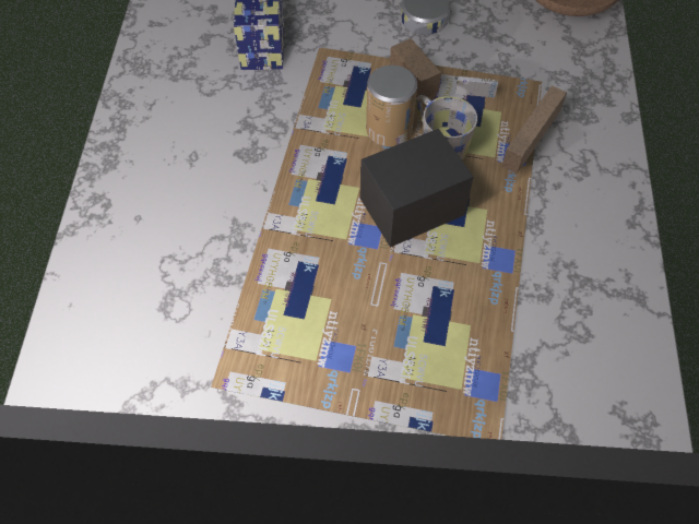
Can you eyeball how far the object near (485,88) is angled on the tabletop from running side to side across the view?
8°

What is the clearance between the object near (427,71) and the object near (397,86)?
4.2 centimeters

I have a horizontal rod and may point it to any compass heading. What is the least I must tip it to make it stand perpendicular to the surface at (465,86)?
1°

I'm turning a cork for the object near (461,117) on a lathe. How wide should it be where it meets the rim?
7.6 centimeters

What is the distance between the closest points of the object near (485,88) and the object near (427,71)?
2.8 centimeters

